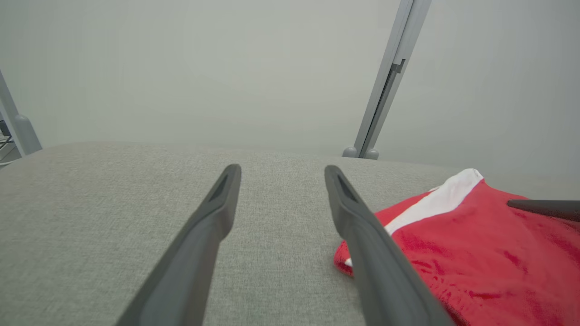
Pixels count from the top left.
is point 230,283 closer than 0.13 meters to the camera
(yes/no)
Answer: No.
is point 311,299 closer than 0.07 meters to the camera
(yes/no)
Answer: No.
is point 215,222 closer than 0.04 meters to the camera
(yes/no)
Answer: No.
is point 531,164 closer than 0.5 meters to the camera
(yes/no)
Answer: No.
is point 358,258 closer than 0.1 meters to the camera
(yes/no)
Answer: Yes.
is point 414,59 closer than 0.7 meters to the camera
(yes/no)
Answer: Yes.
